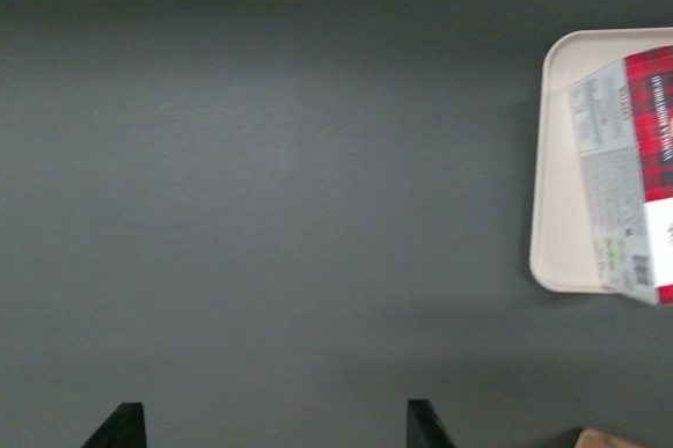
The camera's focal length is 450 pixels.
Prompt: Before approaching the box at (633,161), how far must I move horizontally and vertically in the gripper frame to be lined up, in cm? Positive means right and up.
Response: (+29.6, +9.9)

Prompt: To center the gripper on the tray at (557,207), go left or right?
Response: right

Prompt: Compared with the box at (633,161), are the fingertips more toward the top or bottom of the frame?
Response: bottom

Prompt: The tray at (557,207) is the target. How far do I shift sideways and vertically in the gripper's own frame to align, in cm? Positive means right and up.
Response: (+28.3, +5.4)

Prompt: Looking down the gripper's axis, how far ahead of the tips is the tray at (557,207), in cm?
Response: 32.4

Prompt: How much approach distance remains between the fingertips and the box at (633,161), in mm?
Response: 240

